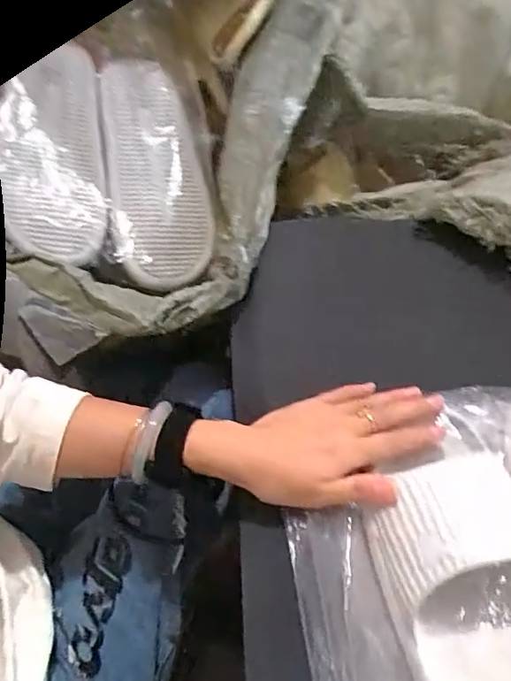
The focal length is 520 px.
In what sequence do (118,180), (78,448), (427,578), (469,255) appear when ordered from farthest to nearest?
(118,180) > (469,255) > (78,448) > (427,578)

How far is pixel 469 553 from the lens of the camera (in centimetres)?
32.0

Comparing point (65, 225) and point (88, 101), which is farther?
point (88, 101)

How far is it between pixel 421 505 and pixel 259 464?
0.113 m

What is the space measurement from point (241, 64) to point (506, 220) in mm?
401

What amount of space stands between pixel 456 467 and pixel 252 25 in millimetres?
568

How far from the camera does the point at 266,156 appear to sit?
0.567m

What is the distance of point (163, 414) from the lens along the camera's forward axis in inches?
16.08

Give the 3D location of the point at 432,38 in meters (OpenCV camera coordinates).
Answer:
(0.244, -0.415, 0.718)

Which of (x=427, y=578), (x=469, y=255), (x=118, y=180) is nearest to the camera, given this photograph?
(x=427, y=578)

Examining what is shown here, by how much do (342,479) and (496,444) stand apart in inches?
5.07

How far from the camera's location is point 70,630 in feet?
1.424

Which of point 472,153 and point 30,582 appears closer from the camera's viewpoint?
point 30,582

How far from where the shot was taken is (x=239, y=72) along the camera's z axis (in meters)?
0.665

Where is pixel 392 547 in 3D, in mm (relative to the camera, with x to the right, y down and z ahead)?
(91, 137, 346)

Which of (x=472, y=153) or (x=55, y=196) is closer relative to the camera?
(x=55, y=196)

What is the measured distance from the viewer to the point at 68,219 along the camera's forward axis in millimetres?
539

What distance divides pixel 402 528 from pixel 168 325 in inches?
9.53

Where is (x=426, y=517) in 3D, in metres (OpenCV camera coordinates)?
(0.114, 0.118, 0.347)

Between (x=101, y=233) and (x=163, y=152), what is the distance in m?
0.126

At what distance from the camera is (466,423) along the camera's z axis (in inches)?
16.07

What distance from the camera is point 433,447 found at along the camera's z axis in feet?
1.258

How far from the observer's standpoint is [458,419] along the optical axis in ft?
1.340
